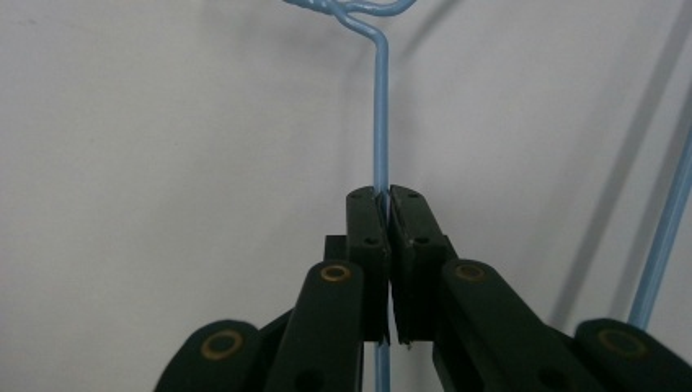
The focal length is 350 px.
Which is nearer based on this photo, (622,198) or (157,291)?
(622,198)

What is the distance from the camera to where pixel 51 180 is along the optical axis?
0.536 ft

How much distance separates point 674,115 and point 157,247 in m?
0.192

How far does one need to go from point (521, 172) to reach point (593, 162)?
0.022 meters

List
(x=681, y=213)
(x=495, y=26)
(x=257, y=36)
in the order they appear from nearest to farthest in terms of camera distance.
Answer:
(x=681, y=213), (x=495, y=26), (x=257, y=36)

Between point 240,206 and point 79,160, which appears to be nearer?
point 240,206

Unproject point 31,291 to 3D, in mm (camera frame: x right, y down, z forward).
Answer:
(-139, 43, 156)

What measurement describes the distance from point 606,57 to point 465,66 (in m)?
0.046

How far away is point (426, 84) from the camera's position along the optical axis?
13.2cm

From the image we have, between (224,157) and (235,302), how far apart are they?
5.8 cm

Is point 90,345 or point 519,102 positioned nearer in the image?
point 519,102

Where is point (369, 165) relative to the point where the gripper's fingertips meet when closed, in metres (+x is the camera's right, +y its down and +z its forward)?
(-0.001, -0.018, 0.019)

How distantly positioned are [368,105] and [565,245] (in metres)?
0.084

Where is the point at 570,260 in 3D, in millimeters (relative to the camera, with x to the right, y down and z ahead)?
(73, 21, 113)

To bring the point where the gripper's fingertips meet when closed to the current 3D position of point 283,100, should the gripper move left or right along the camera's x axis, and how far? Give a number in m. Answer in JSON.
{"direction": "left", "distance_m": 0.036}

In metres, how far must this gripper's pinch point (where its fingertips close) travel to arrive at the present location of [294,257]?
0.039

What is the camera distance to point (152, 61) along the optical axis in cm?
16.1

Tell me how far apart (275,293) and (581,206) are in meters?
0.110

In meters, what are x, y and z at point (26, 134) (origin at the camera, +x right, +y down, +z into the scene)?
(-0.155, -0.029, 0.171)

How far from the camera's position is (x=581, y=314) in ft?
0.360

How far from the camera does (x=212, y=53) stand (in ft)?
0.507

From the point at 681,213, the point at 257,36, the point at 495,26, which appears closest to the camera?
the point at 681,213

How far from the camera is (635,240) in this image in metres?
0.110

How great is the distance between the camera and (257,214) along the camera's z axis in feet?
0.454

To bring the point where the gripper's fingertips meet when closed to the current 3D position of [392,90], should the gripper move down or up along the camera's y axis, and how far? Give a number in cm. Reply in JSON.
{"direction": "up", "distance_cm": 4.6}

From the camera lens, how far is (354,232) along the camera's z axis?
0.236ft

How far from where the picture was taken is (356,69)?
5.47 inches
